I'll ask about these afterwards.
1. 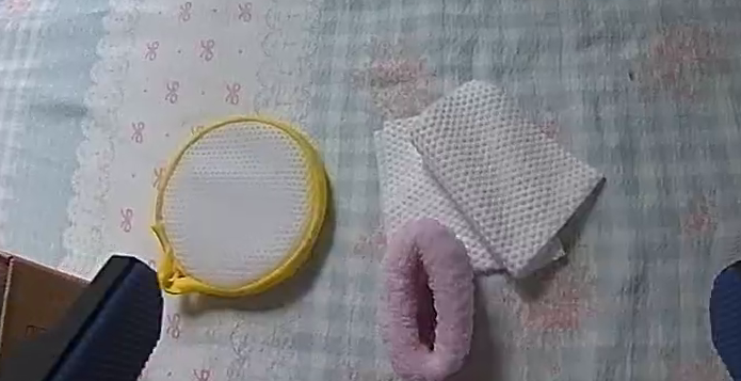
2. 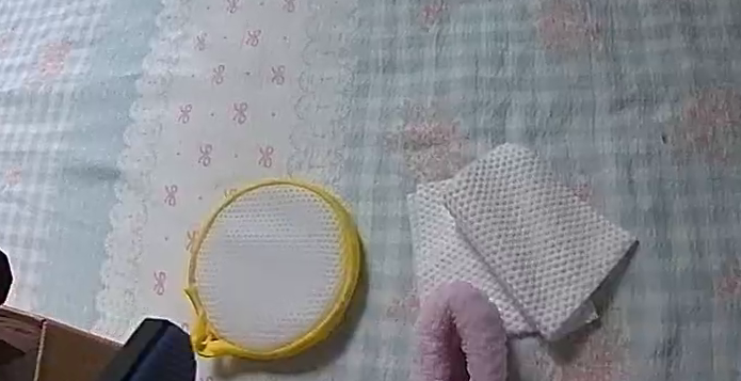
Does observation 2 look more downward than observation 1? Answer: No.
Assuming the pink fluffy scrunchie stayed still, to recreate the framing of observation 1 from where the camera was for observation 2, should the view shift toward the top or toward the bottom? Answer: Toward the bottom.
